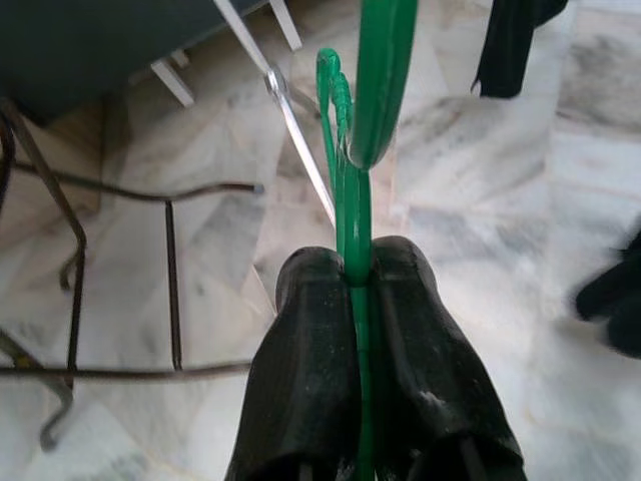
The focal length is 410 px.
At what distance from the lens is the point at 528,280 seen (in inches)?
27.44

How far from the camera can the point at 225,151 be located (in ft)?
3.558

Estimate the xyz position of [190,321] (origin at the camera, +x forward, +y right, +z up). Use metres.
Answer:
(0.867, -0.291, -0.179)

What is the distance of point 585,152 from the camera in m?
0.781

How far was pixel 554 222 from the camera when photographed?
0.731 meters

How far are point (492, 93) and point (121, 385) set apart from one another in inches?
39.88

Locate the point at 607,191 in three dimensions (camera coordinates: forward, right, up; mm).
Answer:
(732, 500, 81)

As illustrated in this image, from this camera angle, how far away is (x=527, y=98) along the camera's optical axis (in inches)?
34.28

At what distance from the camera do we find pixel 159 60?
1.017 metres

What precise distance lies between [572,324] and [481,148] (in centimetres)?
38.6

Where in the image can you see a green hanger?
(353, 180)

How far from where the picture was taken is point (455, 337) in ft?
0.211

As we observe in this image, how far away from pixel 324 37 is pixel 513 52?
581 mm

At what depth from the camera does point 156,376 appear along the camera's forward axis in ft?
2.195

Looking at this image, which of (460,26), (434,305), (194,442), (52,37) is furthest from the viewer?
(460,26)

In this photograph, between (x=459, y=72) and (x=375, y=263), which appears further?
(x=459, y=72)

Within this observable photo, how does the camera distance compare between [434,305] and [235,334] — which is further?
[235,334]

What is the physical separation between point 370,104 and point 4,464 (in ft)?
3.929
